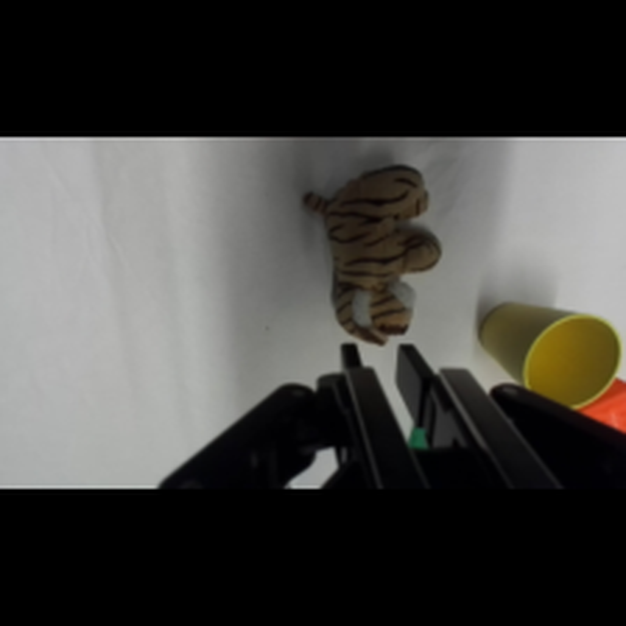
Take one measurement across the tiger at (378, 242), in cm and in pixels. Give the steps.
Actual span ≈ 12.3 cm
Edge pixels: (360, 176), (402, 329)
Apparent span = sqrt((402 - 360)^2 + (329 - 176)^2) = 159 px
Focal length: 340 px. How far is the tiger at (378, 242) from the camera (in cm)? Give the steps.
Depth = focal length * actual span / apparent span = 340 * 12.3 / 159 = 26.3 cm
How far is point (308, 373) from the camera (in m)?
0.330
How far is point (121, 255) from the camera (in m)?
0.293
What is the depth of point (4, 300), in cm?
29.4
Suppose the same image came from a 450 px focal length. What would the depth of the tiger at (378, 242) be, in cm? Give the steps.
Depth = focal length * actual span / apparent span = 450 * 12.3 / 159 = 34.8 cm
